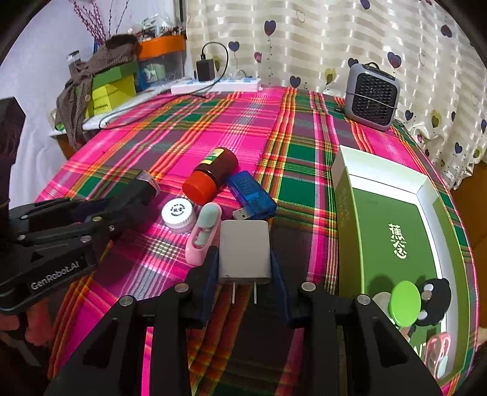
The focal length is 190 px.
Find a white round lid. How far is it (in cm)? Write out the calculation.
Pixel: (178, 215)
Endpoints: (164, 223), (194, 208)
Size in the image = sqrt((194 - 164)^2 + (223 - 208)^2) = 34 px
True size: about 2.7 cm
Distance from the camera = focal length * true size / size in the image = 190 * 2.7 / 34 = 15.1 cm
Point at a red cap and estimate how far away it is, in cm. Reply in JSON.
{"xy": [199, 187], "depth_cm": 15.3}
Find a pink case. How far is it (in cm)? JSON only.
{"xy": [202, 236], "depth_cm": 13.2}
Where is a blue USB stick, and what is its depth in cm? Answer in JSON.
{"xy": [251, 195], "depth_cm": 16.0}
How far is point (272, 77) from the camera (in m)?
0.55
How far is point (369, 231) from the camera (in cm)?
14.4
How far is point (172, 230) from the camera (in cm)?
14.7
